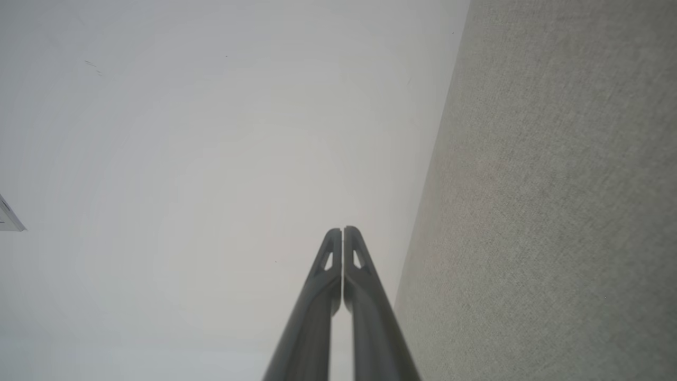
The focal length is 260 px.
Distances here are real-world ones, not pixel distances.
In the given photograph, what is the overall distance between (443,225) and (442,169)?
2.80 inches

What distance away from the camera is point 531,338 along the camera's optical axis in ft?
0.56

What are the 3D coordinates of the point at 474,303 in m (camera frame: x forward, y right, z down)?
(0.239, 0.128, 0.106)

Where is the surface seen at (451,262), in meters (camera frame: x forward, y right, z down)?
(0.286, 0.127, 0.080)

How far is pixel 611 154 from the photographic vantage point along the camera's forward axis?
0.404ft

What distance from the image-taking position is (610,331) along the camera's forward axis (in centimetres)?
12.2

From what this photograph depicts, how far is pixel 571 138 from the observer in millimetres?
146

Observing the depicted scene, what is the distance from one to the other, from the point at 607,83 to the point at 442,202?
0.21 m

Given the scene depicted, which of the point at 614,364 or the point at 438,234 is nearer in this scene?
the point at 614,364

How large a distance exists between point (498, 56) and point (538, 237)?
155 mm

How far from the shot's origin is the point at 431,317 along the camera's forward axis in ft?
1.13

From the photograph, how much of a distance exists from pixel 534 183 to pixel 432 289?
0.22 m

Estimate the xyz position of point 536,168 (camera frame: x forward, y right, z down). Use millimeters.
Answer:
(171, 134, -14)

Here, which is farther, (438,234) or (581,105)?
(438,234)

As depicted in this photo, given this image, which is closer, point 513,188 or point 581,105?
point 581,105

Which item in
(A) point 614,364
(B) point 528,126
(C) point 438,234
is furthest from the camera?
(C) point 438,234

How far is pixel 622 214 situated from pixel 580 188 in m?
0.03

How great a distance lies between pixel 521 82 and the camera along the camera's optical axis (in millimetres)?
188

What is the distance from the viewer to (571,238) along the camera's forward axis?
14.5 cm

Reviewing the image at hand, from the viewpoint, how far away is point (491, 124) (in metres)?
0.22

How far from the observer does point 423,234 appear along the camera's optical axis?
0.40 metres

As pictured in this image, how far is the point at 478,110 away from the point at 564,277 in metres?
0.16

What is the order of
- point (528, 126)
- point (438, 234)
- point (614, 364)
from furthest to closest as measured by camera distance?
point (438, 234), point (528, 126), point (614, 364)
